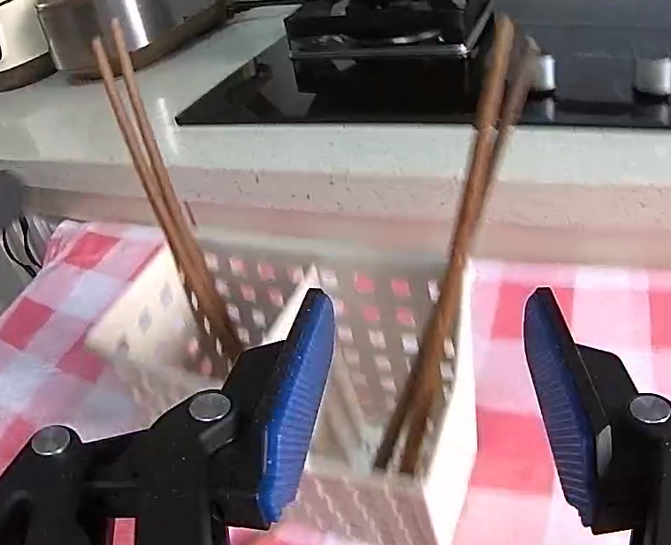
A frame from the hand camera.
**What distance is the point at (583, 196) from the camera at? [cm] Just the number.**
33.2

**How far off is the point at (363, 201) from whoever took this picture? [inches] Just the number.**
15.9

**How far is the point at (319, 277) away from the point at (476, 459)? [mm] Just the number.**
150

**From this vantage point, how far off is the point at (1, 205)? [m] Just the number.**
0.174

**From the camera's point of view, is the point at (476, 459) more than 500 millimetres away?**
no

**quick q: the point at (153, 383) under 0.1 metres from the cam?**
no

